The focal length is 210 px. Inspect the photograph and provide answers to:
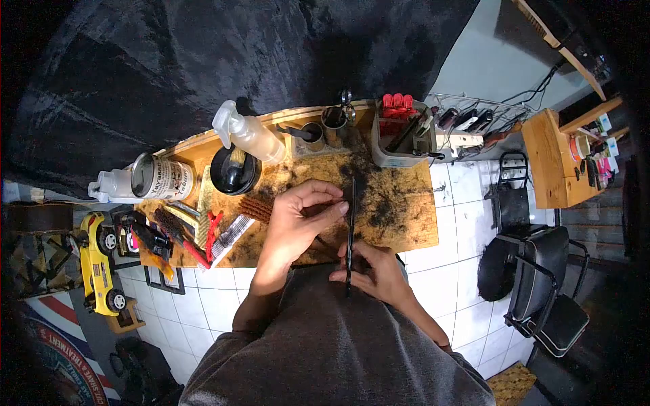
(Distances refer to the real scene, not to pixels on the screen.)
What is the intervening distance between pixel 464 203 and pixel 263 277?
1.43 meters

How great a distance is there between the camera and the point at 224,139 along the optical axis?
223 mm

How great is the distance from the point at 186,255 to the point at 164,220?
0.10m

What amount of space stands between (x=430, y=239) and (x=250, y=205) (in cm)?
34.5

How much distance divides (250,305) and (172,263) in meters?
0.30

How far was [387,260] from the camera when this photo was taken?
27.1cm

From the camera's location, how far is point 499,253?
1.10 m

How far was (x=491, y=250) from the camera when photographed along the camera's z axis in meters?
1.13

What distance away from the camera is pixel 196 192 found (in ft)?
1.35

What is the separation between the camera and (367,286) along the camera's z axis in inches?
10.97

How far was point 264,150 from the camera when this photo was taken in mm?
343

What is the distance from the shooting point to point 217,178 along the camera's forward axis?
364 millimetres

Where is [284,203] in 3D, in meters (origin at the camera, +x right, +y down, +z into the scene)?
(-0.045, -0.005, 0.250)

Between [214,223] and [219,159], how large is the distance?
13.1cm

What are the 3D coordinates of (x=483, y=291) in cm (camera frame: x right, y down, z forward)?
(123.4, 63.2, 112.4)

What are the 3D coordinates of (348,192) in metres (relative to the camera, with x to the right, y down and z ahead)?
(0.050, -0.029, 0.380)

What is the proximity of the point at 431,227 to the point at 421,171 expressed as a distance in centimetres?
10.9

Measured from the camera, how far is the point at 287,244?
24.3 cm
